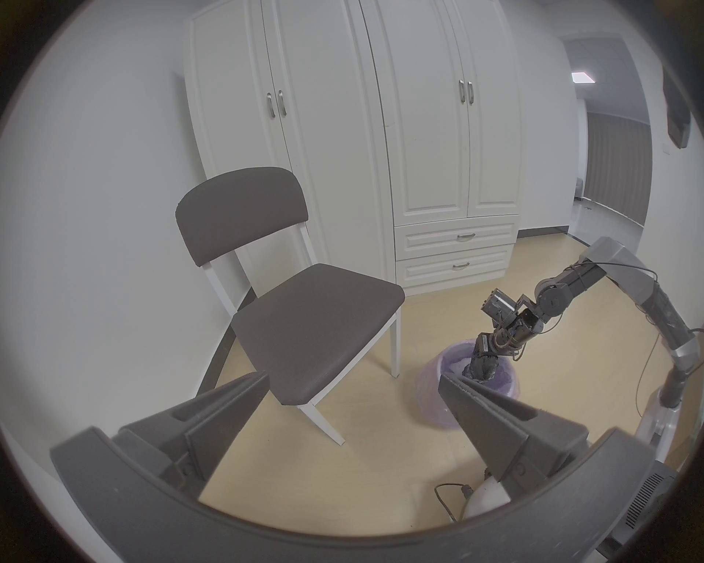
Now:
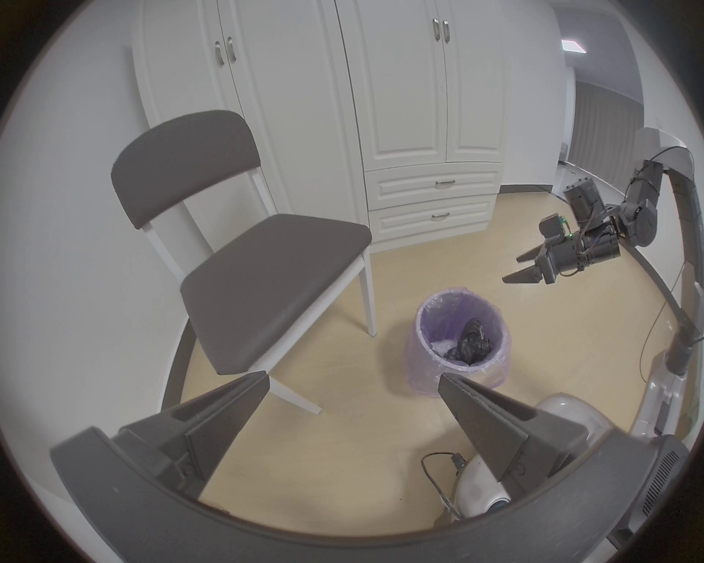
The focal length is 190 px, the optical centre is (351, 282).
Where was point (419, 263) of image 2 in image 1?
[439, 310]
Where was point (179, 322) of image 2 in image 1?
[212, 343]
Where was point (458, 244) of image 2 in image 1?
[477, 291]
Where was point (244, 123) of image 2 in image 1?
[296, 181]
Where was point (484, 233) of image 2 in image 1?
[501, 280]
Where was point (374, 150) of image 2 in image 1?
[404, 207]
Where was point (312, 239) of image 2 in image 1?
[356, 295]
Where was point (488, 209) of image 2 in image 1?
[506, 258]
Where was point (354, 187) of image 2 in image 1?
[384, 239]
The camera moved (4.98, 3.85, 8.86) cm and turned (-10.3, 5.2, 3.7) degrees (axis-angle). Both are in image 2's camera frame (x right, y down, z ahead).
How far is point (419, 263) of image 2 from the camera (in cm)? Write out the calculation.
In image 1: (439, 310)
Lens distortion: small
With the camera's turn undone = (439, 310) rotated by (10.3, -5.2, -3.7) degrees = (419, 270)
Disparity in y = 270 - 263 = 7 px, too small to triangulate
Depth by eye ≈ 93.9 cm
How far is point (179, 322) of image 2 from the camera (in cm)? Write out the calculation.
In image 1: (212, 343)
Lens distortion: too large to triangulate
Depth by eye ≈ 70.6 cm
